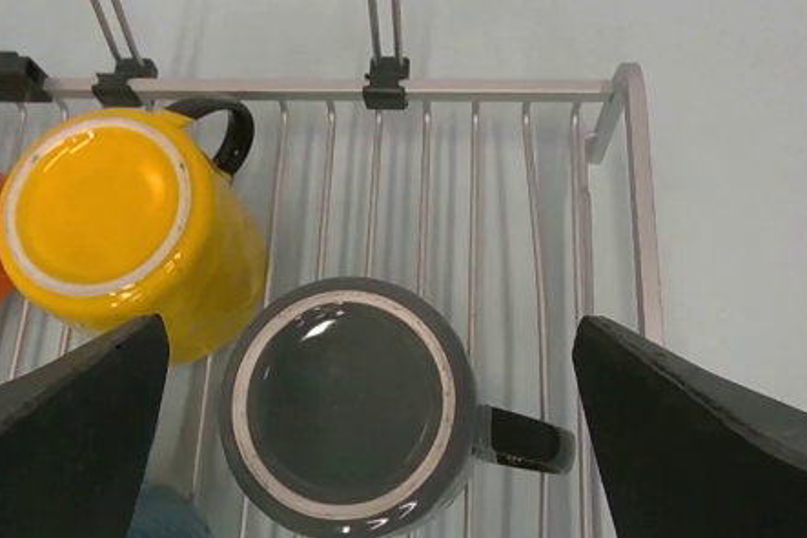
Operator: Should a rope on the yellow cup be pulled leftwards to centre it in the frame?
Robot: no
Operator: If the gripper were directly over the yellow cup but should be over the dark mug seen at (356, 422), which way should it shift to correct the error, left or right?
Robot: right
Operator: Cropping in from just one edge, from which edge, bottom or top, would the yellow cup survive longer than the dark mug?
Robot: bottom
